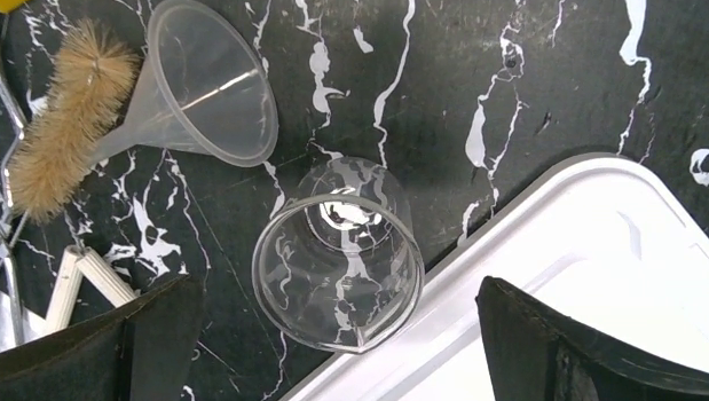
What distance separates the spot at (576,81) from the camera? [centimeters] I'd say 20.8 centimeters.
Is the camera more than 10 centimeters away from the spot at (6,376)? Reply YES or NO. NO.
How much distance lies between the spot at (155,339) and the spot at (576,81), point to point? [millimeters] The distance is about 187 millimeters.
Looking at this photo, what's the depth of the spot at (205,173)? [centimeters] About 22.9 centimeters.
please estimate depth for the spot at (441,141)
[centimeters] 21.8 centimeters or so.
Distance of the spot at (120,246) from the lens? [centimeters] 24.3 centimeters, roughly.
